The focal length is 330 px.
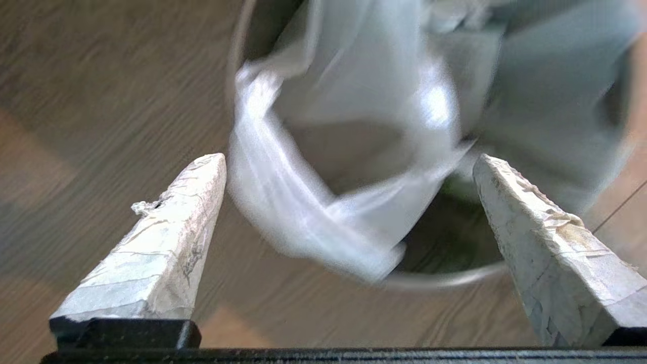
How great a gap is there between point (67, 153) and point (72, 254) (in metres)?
0.138

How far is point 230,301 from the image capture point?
0.501 metres

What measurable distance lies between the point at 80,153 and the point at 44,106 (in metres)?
0.072

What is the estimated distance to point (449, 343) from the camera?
0.577m

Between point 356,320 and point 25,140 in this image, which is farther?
point 356,320

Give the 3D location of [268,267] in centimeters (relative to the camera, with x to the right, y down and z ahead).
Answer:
(-8.7, 12.9, 50.1)

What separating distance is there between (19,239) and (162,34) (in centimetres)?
33.5

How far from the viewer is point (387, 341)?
56.5 centimetres

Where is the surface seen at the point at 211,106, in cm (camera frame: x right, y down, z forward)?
(-15.7, -10.5, 44.8)

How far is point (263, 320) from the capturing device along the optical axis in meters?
0.519

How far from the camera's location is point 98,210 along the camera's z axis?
444mm

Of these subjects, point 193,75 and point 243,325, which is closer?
point 193,75

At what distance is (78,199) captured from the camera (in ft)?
1.439

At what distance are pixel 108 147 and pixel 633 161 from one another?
0.850 metres

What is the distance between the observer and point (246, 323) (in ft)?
1.687

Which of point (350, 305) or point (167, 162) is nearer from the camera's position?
point (167, 162)

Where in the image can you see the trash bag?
(323, 202)

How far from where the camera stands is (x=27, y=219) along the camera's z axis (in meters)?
0.433

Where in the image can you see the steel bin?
(445, 275)
